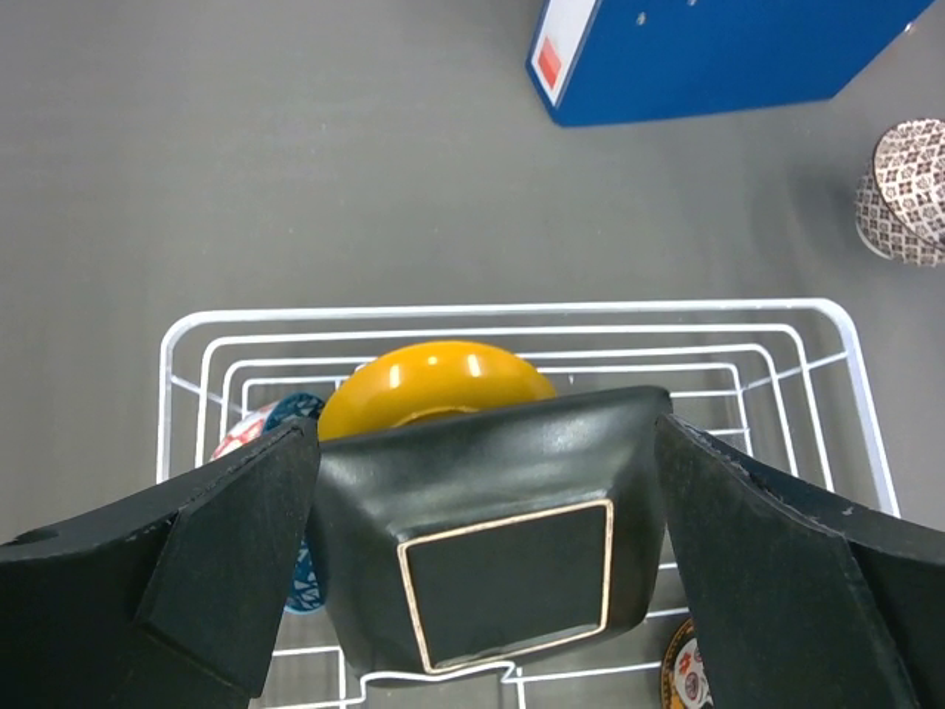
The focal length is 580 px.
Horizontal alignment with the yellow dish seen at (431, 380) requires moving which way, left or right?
left
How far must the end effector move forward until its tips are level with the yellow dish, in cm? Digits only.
11.1
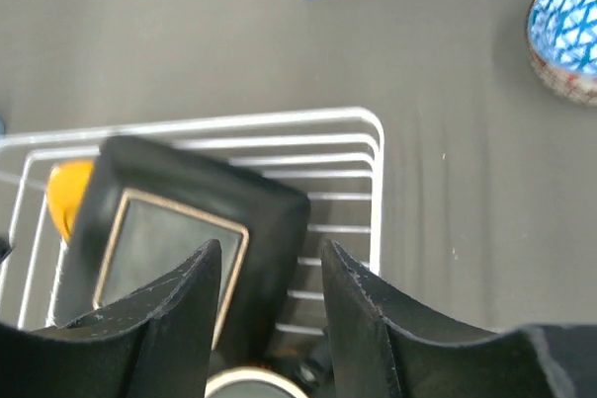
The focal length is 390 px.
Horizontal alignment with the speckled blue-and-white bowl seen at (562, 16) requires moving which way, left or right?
right
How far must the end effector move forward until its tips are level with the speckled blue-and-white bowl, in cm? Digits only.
21.1
